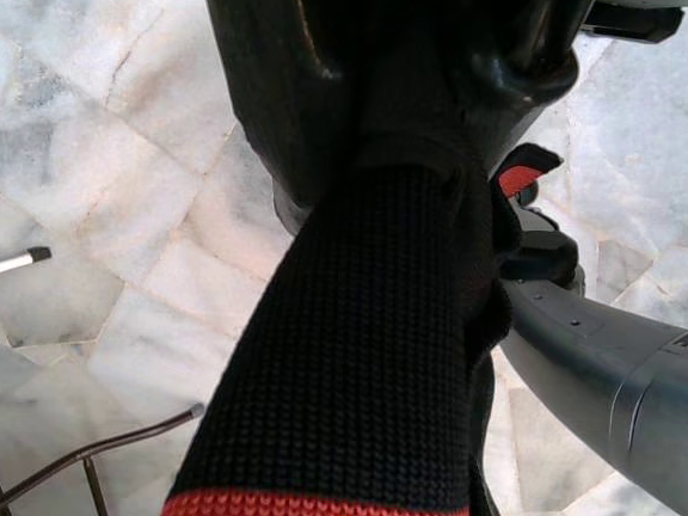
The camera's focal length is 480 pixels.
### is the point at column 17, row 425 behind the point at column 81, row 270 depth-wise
Yes.

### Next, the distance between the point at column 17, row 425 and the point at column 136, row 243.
About 0.572 metres apart.

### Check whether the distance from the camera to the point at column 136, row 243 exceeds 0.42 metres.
Yes.

